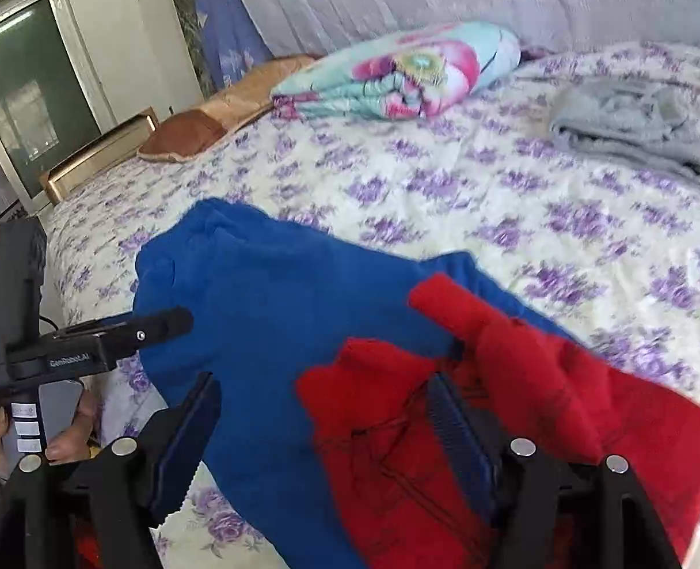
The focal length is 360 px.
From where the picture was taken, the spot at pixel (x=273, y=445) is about 0.173 m away.
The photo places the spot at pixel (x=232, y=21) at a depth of 1.163 m.
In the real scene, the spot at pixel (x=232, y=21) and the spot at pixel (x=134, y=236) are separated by 1.301 m, point to point.
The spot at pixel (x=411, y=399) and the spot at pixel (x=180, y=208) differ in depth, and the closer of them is the spot at pixel (x=411, y=399).
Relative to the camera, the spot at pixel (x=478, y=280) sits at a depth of 0.222 m.
